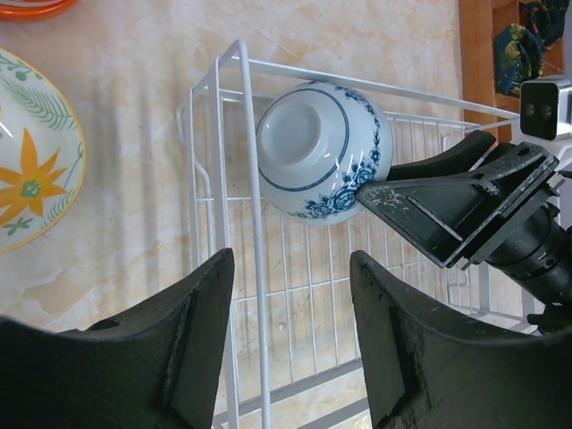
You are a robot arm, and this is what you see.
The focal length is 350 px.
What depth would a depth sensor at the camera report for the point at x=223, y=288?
~0.127 metres
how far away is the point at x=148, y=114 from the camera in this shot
~0.297 metres
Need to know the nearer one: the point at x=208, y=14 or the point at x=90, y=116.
The point at x=90, y=116
